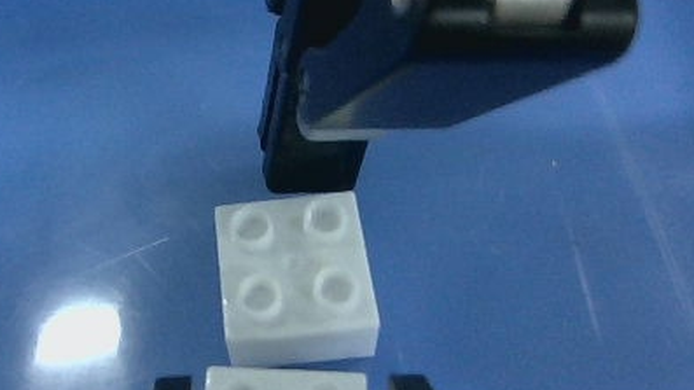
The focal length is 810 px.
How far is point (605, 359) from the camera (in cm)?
17.7
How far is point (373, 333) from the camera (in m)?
0.170
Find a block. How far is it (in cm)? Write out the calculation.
Position in the image: (292, 263)
Endpoints: (220, 287), (370, 273)
Size in pixels = sqrt((370 - 220)^2 + (287 - 273)^2) = 151 px
Physical size: about 3.2 cm
Distance from the camera = focal length * physical size / size in pixels = 810 * 3.2 / 151 = 17.2 cm
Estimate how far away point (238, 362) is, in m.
0.175
